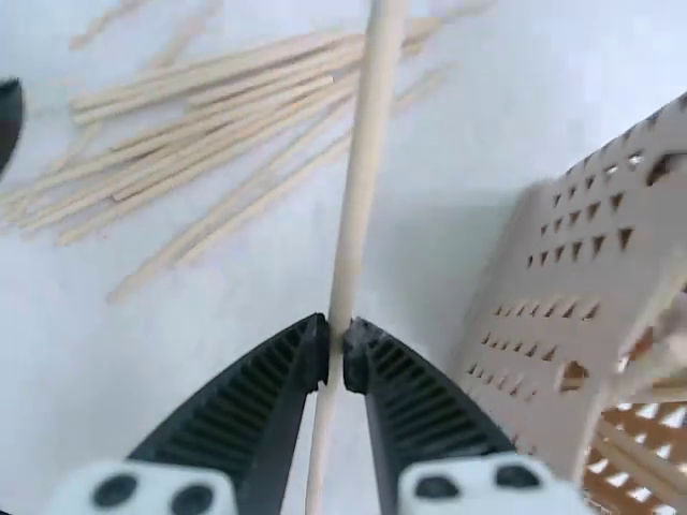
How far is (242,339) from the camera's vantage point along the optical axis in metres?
0.286

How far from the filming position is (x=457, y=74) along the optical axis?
0.955 feet

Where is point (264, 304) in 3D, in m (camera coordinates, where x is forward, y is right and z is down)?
(0.287, -0.043, 0.032)

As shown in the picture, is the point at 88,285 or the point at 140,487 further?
the point at 88,285

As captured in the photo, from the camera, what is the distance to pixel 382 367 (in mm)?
113

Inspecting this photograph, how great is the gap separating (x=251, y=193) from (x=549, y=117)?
182mm

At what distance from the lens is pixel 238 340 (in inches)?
11.24

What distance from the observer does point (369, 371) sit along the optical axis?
0.114 meters

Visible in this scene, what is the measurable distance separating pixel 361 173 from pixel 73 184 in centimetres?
22.5

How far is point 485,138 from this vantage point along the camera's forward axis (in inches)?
11.47

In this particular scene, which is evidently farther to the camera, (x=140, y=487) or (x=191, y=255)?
(x=191, y=255)

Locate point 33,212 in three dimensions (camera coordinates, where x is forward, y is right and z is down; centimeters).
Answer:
(27.8, -17.3, -2.1)

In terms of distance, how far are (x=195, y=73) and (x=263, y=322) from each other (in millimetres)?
149

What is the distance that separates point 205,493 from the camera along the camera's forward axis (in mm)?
74

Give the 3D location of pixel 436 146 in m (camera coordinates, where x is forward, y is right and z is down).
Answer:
(0.294, 0.059, -0.063)

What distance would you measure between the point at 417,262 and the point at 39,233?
0.219 m

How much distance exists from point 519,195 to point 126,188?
0.228m

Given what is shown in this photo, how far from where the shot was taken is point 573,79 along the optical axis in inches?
11.46

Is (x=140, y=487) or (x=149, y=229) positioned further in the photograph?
(x=149, y=229)

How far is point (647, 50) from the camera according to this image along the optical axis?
0.953ft

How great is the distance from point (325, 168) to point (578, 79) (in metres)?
0.159
